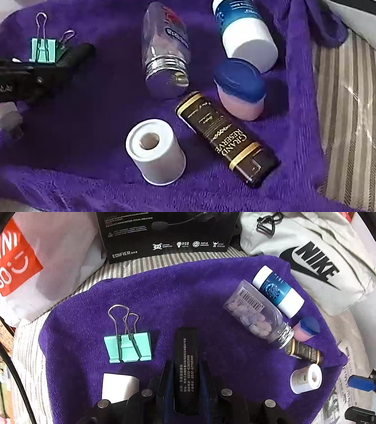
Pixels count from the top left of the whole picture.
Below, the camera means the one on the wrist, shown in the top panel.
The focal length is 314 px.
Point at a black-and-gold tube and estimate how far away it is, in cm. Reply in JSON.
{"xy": [225, 138], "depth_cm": 18.7}
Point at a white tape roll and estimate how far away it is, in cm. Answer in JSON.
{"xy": [154, 152], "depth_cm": 17.1}
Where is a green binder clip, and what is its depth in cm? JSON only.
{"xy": [45, 50], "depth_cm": 28.0}
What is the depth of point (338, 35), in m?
0.227
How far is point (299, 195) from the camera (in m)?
0.134
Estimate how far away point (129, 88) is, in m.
0.242
